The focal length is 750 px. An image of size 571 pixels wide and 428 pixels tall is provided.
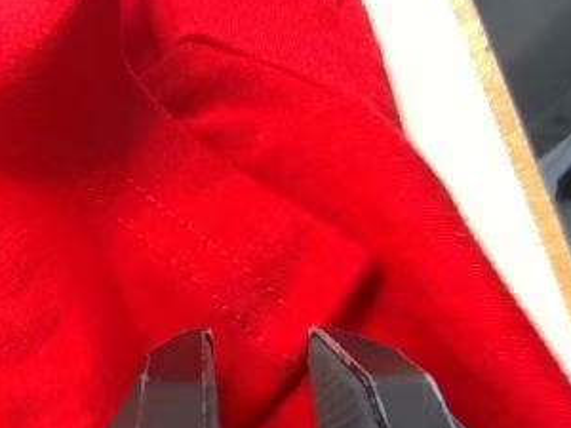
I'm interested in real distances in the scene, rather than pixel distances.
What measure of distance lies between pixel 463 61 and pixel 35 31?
7.8cm

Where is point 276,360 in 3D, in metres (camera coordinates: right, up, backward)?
(-0.001, -0.019, -0.098)

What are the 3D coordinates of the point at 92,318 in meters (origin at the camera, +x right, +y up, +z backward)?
(-0.026, -0.014, -0.096)

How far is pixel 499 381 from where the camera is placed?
9.8cm

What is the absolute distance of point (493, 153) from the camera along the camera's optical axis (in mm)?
130

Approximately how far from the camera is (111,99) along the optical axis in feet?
0.37

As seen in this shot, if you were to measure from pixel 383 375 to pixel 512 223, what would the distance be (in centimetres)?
5.3

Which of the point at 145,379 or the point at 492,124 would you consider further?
the point at 492,124

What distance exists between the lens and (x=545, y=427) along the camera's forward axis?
9.4cm

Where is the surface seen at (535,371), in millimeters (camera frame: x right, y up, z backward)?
(31, -20, -98)

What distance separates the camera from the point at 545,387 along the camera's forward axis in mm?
96

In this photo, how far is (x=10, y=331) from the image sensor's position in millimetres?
92

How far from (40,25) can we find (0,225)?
28mm

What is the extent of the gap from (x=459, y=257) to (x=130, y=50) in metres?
0.06

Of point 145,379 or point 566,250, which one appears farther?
point 566,250

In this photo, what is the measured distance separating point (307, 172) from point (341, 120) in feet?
0.04

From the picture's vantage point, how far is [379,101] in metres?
0.13

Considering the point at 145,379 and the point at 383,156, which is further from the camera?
the point at 383,156

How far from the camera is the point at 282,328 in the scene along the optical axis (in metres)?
0.10

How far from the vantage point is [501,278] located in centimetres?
10.6

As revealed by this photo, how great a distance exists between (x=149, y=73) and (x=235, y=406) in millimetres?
57
